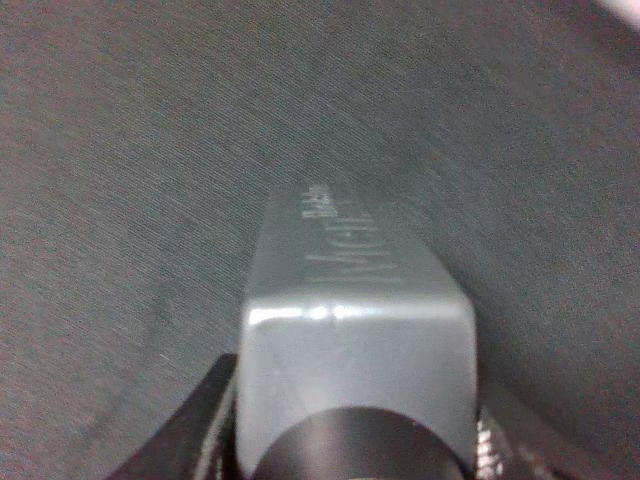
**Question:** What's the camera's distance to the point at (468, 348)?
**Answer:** 9.6 cm.

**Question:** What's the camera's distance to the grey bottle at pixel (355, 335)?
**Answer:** 9.3 cm.

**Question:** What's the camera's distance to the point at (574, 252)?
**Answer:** 30.2 cm.

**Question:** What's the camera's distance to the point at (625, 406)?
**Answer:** 31.1 cm.

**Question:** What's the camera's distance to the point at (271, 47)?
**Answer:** 28.4 cm.

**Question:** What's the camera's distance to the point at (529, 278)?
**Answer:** 30.2 cm.

